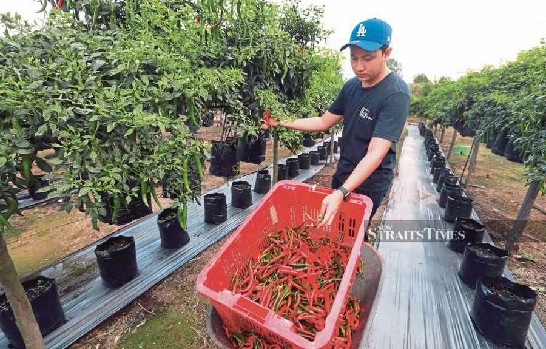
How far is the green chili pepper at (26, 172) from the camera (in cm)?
127.3
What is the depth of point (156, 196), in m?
1.704
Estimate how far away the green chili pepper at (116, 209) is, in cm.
151.5
